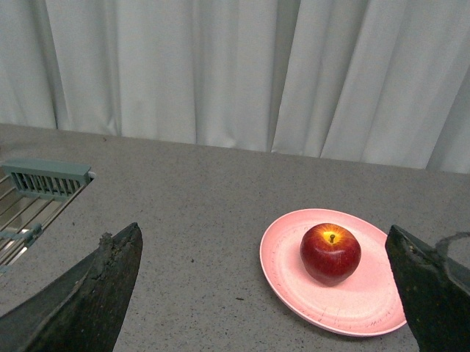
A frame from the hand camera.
How wide do my fingers need to spread to hold the apple at pixel 330,253?
=> roughly 3.1 inches
Work out how far the plate at pixel 290,275 is from the camera's viewpoint.
=> roughly 17.0 inches
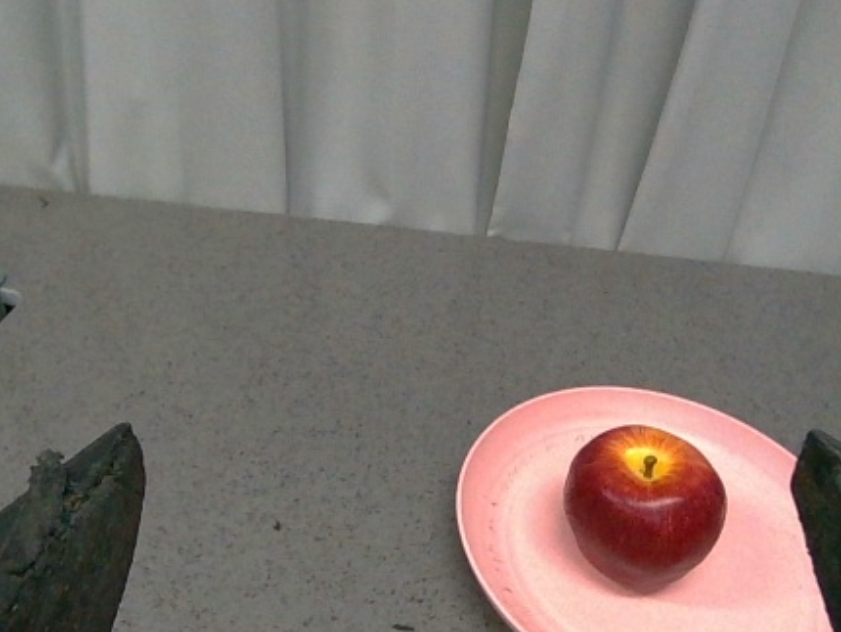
Work out how far the apple at pixel 644,505 is from the camera's viewpoint.
=> roughly 15.1 inches
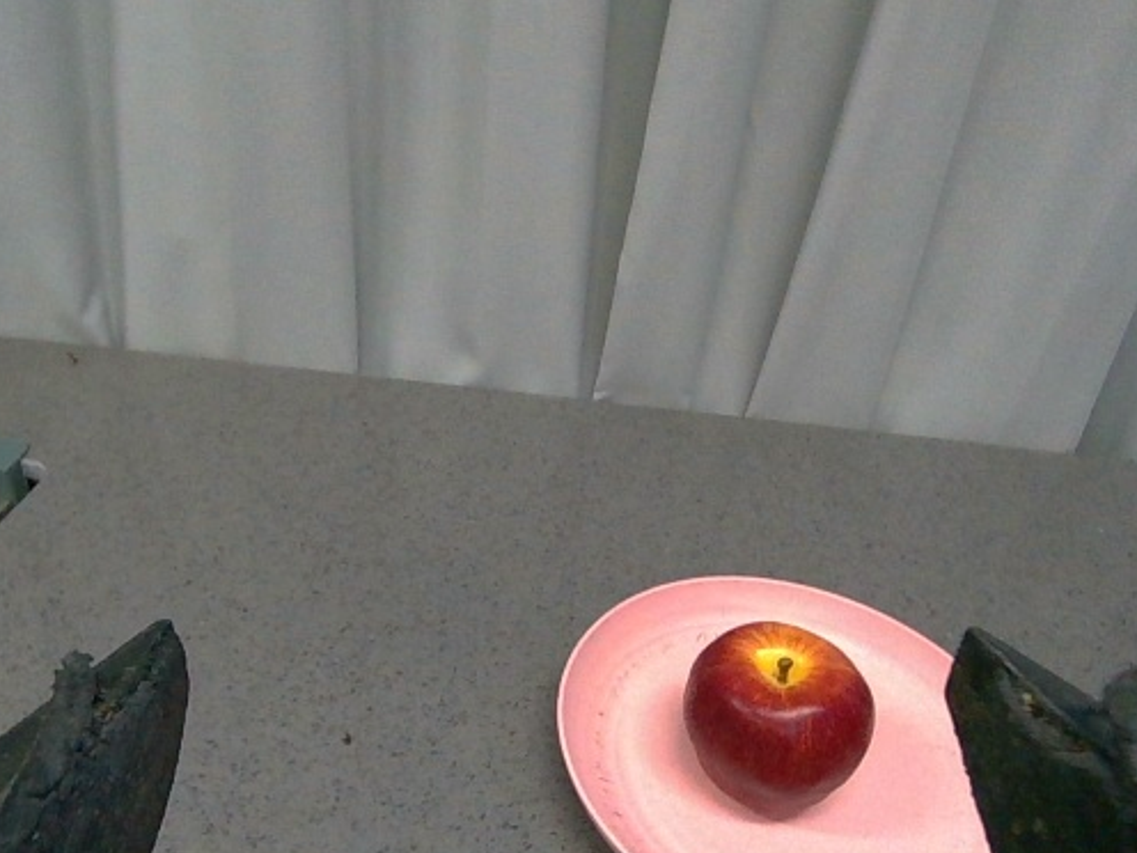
Work out how far the apple at pixel 780,714 is from the camera's viewpoint.
=> roughly 15.1 inches
